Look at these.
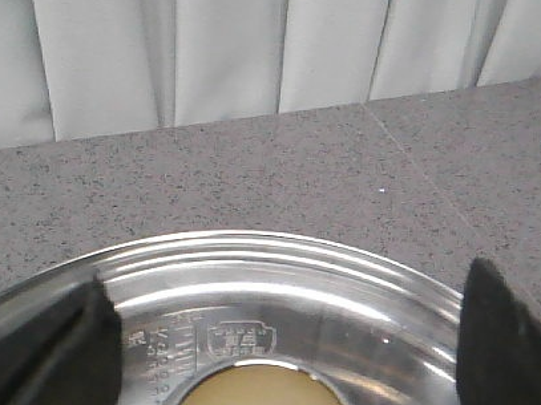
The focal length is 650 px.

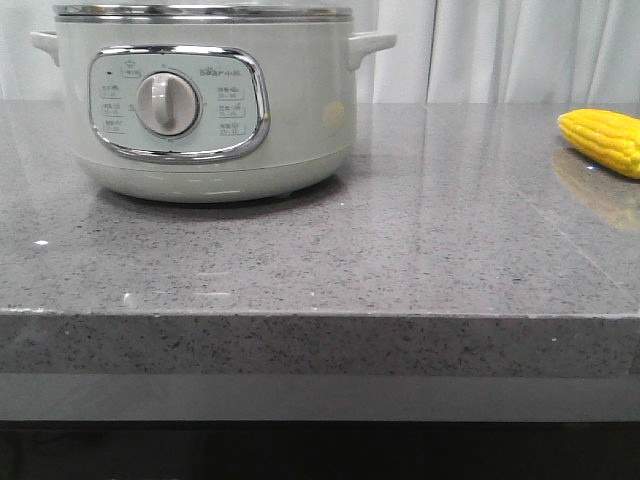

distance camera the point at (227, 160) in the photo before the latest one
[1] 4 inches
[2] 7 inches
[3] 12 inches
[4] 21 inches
4
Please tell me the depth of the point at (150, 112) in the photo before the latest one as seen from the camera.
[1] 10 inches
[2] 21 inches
2
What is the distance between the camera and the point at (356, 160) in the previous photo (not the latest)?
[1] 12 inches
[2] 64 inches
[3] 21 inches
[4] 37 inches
3
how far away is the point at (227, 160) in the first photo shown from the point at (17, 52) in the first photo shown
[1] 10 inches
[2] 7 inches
2
